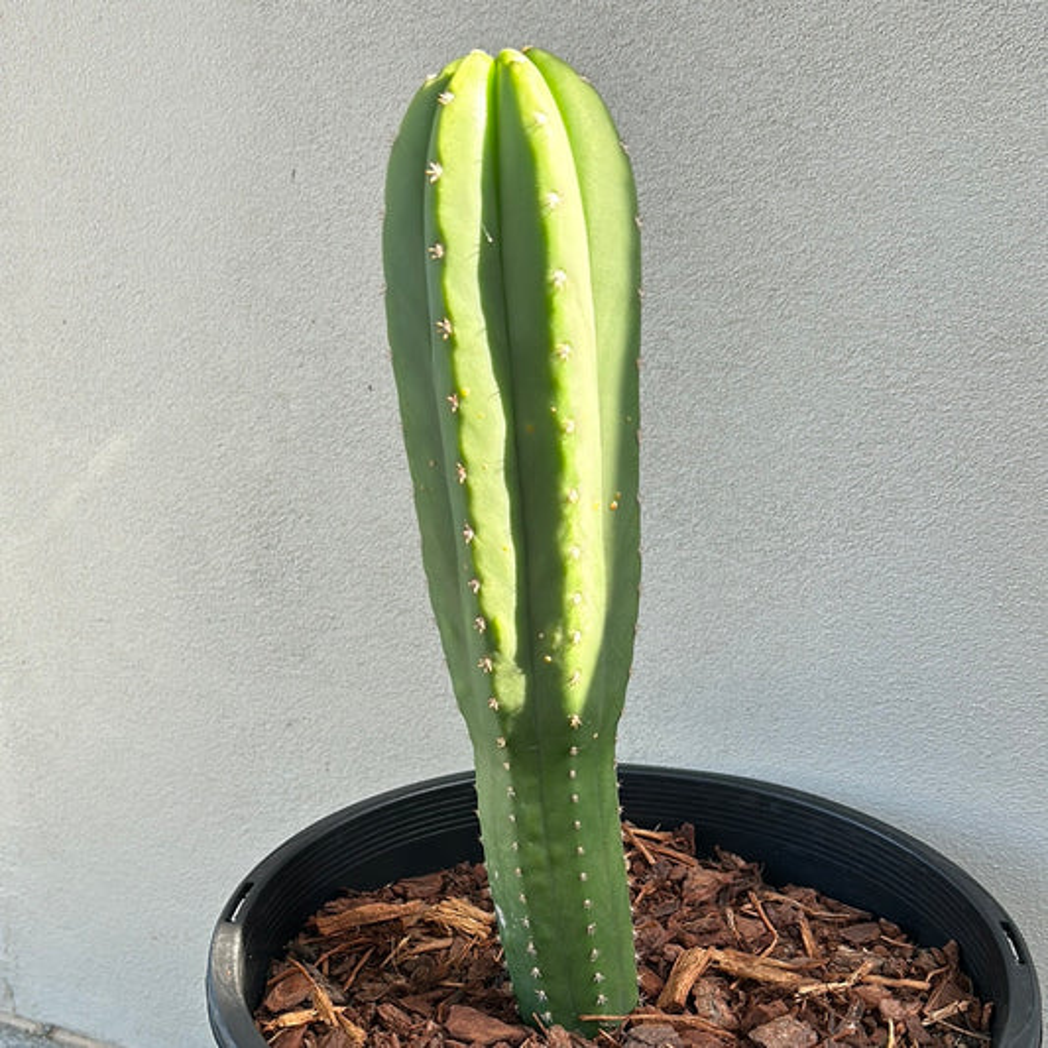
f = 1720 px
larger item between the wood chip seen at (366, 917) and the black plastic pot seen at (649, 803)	The black plastic pot
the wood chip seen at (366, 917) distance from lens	703 mm
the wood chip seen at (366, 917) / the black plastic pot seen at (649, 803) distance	133 mm
